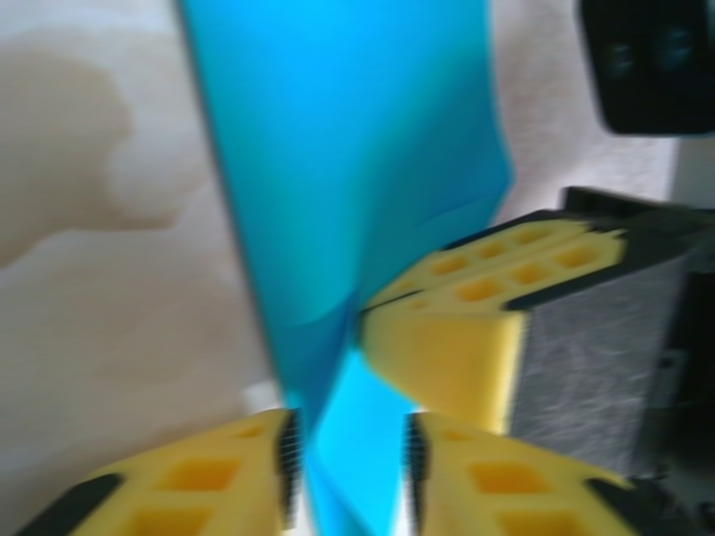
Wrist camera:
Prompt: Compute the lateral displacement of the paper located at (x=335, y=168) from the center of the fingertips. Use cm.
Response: left by 0.4

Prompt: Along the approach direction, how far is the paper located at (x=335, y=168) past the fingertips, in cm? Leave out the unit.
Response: 2.9

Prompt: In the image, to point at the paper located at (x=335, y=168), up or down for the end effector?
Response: up

